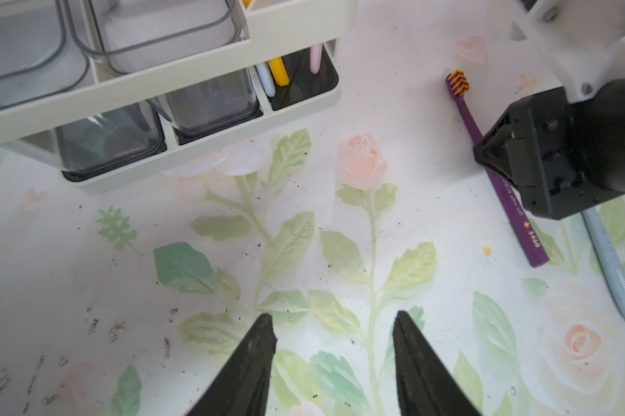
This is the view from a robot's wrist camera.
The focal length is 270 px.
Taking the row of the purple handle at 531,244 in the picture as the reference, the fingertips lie below it.
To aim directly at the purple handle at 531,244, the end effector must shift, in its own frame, down.
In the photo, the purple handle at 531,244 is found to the right of the gripper.
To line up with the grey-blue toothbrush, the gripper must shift right.
